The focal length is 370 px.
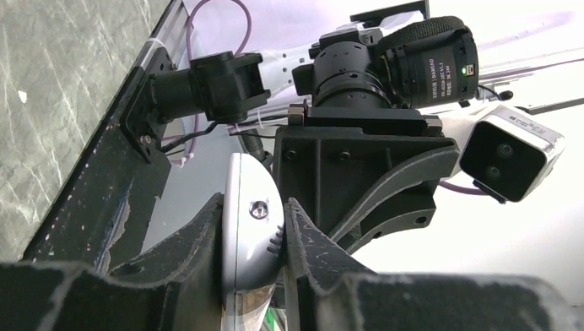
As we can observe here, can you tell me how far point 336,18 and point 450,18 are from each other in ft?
1.541

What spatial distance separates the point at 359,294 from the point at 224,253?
0.070 m

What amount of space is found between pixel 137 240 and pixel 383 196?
302mm

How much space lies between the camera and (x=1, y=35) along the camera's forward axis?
0.873ft

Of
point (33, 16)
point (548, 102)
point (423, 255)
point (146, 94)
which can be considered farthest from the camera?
point (423, 255)

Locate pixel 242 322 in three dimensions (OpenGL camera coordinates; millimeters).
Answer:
(-15, -48, -112)

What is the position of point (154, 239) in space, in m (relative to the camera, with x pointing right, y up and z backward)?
(-0.165, -0.088, -0.427)

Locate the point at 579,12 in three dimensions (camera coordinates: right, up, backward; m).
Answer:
(0.625, 0.334, -0.813)

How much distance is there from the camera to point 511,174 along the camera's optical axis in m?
0.215

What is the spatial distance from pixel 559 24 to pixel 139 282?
3.445ft

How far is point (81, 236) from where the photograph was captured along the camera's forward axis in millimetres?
314

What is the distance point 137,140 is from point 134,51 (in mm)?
134

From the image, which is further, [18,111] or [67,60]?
[67,60]

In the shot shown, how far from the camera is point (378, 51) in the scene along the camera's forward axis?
290 mm

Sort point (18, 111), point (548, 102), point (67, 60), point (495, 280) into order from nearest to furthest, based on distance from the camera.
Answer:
1. point (495, 280)
2. point (18, 111)
3. point (67, 60)
4. point (548, 102)

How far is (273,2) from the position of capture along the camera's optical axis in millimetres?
678

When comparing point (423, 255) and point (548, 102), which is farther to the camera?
point (423, 255)

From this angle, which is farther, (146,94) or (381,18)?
(381,18)

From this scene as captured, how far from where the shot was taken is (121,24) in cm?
44.6

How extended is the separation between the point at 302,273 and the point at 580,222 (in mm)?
1575

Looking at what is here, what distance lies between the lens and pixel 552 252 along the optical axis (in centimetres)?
143.8

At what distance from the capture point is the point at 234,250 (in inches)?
4.01

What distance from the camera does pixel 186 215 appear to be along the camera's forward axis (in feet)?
1.755
